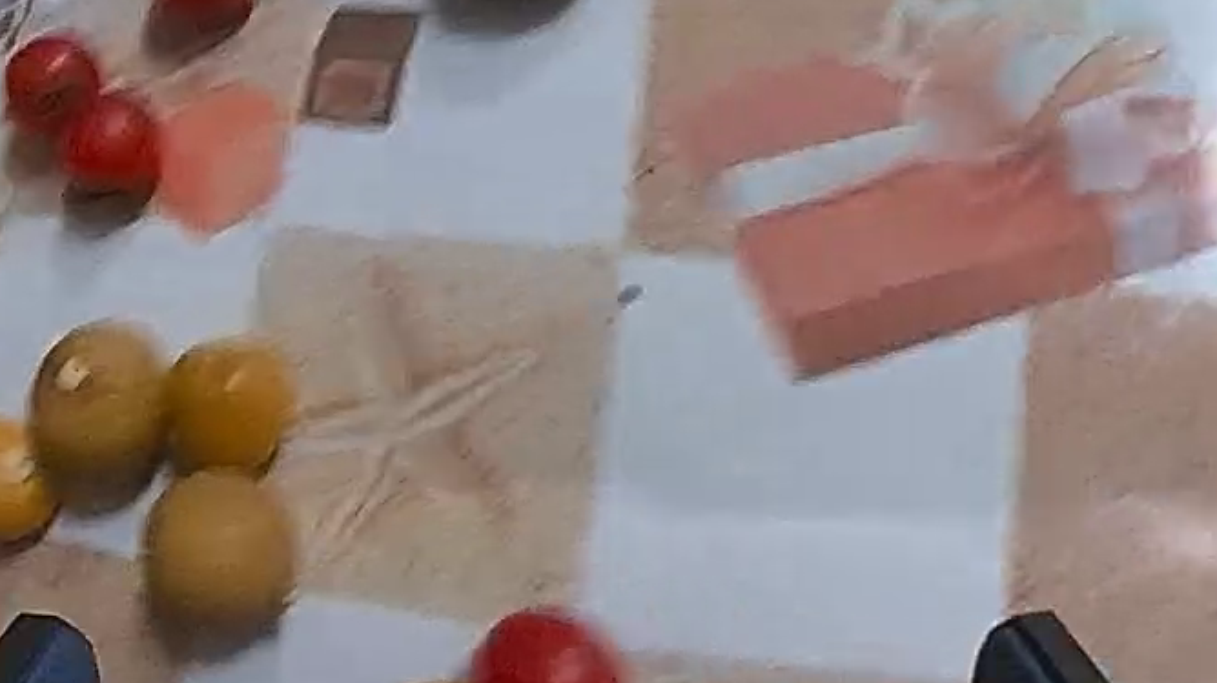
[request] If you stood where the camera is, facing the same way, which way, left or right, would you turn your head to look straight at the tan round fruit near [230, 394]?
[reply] Left.
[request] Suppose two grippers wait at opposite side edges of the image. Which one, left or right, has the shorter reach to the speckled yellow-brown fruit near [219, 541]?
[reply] Left.
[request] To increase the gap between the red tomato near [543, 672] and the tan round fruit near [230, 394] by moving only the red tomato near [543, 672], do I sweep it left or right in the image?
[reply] Right.
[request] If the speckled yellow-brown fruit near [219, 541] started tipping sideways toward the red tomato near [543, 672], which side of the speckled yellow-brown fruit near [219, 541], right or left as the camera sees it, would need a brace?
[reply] Right.
